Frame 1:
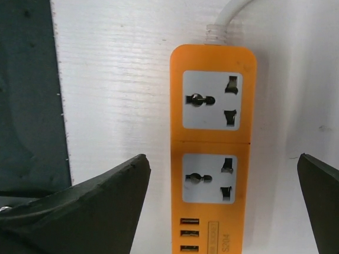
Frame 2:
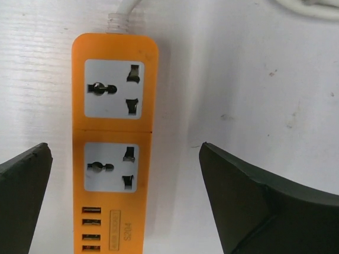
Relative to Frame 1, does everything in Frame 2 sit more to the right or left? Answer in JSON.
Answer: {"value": "left"}
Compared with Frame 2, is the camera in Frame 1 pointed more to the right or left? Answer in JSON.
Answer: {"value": "left"}
